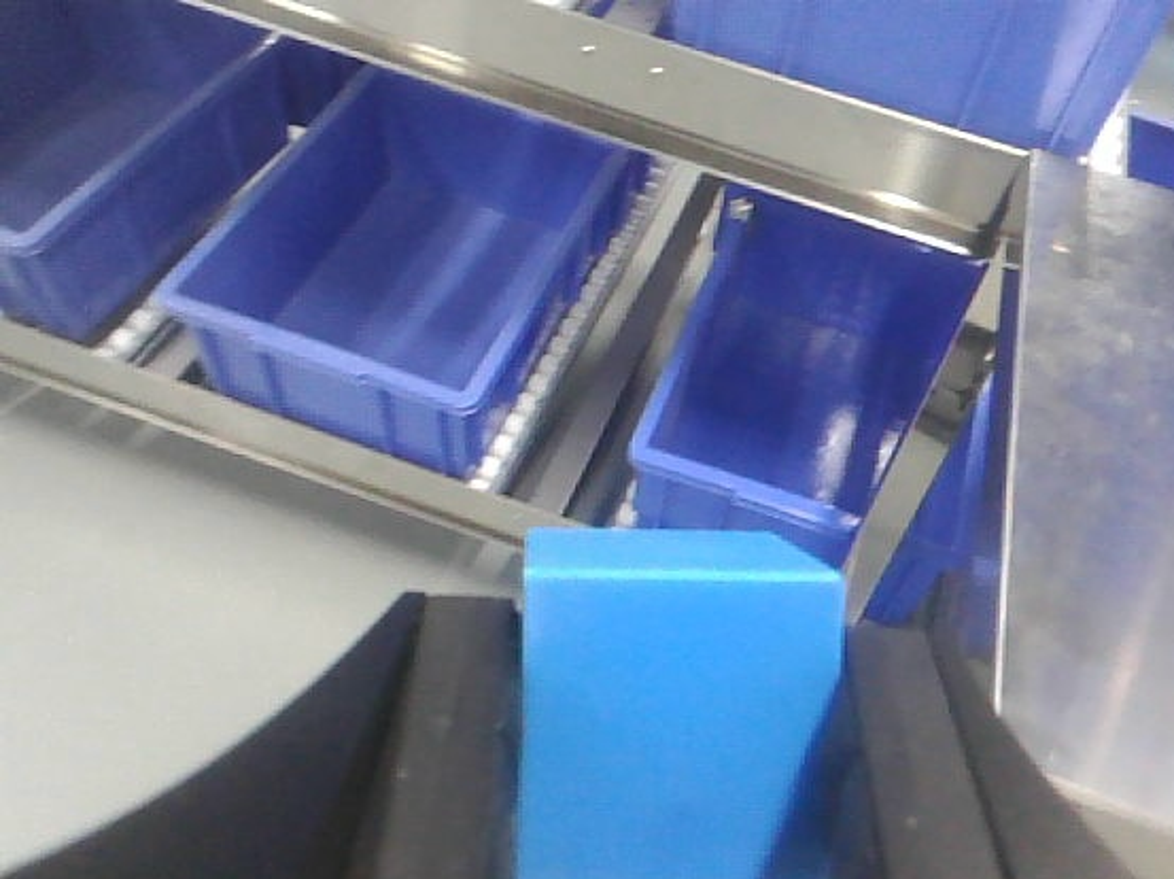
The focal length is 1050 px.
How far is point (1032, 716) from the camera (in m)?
0.398
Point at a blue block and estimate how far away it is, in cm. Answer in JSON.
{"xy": [682, 648], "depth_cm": 10.6}
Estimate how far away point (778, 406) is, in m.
1.237
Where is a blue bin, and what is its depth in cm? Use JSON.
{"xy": [378, 296], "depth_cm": 126.9}
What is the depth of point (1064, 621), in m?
0.438
